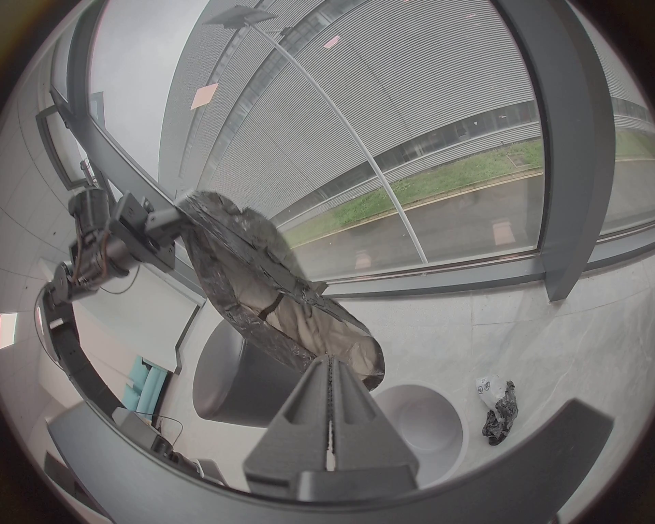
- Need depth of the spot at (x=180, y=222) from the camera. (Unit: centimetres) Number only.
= 15.5
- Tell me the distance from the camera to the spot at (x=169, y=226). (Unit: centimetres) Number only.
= 14.9
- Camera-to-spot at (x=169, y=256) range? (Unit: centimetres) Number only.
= 17.8
